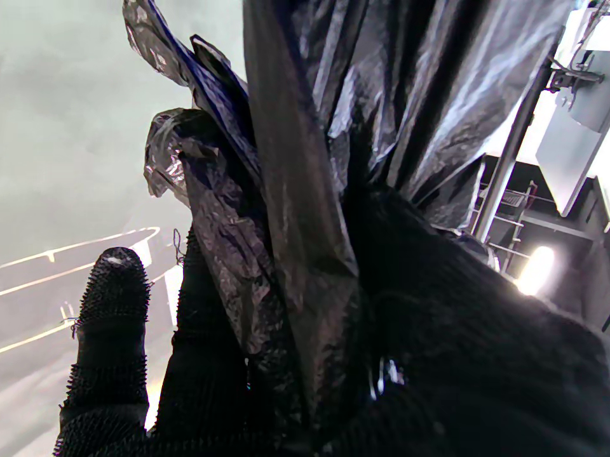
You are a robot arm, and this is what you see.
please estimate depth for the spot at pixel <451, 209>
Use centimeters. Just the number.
10.0
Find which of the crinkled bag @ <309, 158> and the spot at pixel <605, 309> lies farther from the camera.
spot at pixel <605, 309>
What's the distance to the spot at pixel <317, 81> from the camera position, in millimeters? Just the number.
79
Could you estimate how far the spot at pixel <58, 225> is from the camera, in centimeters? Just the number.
48.0
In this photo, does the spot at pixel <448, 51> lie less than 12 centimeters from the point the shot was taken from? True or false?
True
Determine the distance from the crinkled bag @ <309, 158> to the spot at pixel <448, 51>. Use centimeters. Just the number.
4.2
